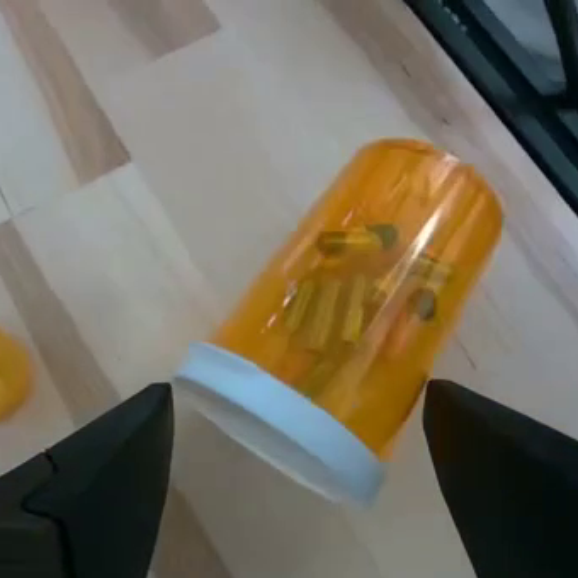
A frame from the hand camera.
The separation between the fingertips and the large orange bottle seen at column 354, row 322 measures 2.2 centimeters.
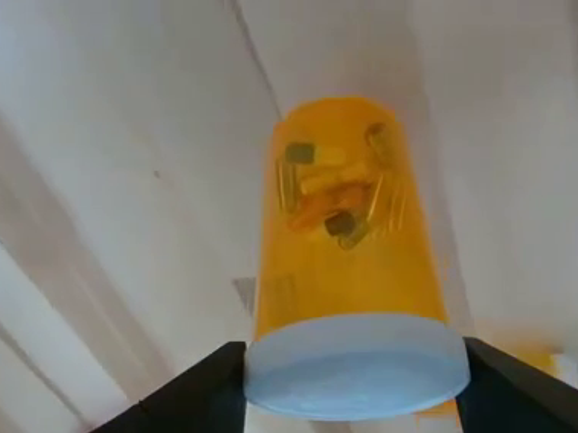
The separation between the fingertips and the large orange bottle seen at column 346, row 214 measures 3.3 centimeters.
